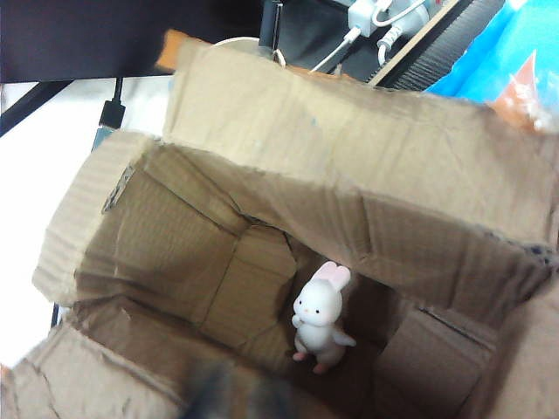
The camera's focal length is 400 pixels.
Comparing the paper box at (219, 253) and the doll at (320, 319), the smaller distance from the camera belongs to the doll.
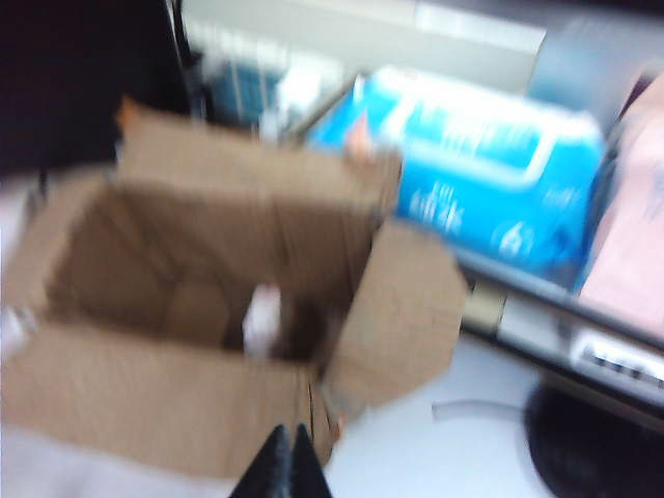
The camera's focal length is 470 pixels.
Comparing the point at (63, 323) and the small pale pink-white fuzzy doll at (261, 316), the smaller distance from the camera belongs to the point at (63, 323).
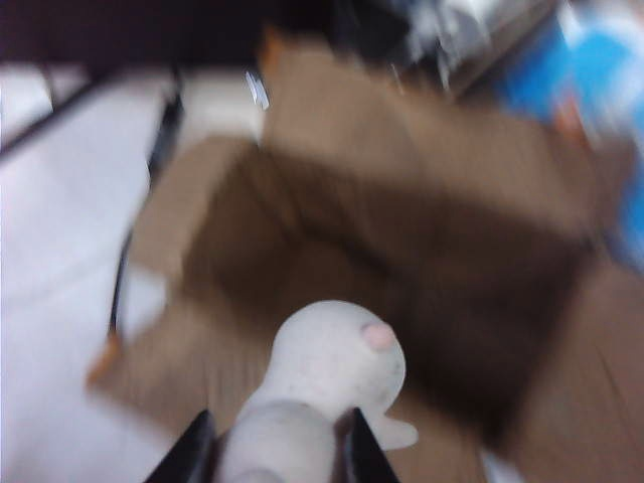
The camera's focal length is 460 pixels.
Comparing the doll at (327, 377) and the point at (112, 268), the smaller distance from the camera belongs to the doll at (327, 377).
